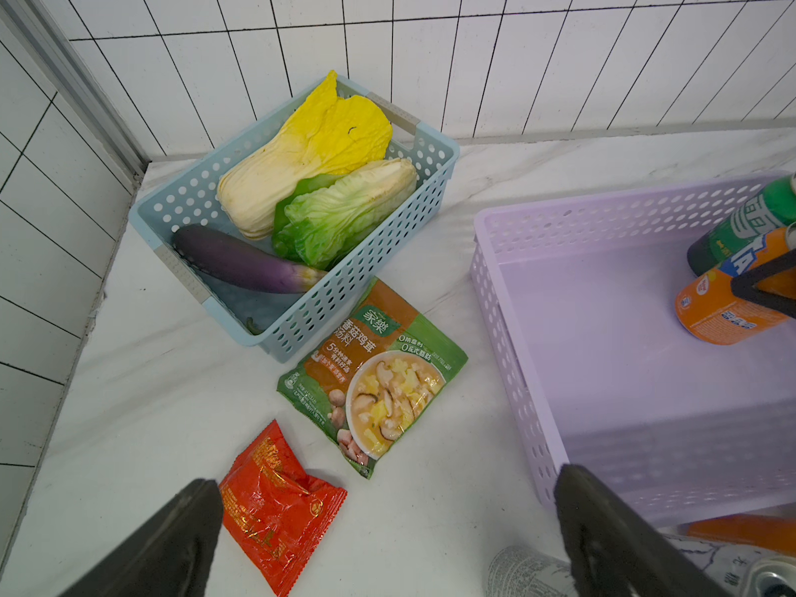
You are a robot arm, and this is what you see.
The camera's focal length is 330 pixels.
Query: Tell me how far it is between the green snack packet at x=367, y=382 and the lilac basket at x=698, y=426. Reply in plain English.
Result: Somewhere around 0.308m.
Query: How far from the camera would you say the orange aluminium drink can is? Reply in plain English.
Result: Maybe 0.305m.
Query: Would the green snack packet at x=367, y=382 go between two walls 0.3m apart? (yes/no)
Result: yes
